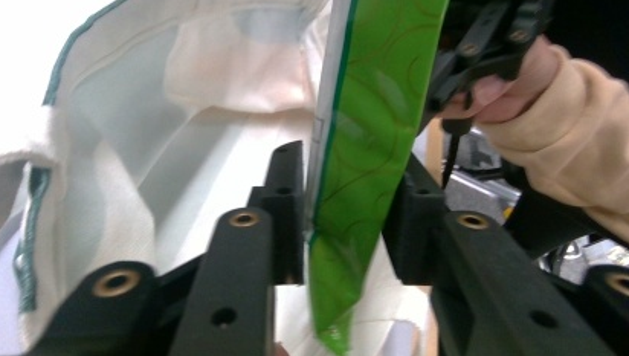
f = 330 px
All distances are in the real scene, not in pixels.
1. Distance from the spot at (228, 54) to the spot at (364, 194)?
I'd say 237 millimeters.
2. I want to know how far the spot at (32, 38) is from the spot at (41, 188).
Estimated: 311 millimeters.
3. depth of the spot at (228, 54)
It's 282 millimeters away.
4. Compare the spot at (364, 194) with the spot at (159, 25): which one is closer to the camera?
The spot at (364, 194) is closest.
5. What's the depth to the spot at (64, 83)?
123 millimeters, roughly.
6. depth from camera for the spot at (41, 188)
Roughly 99 millimeters from the viewpoint.
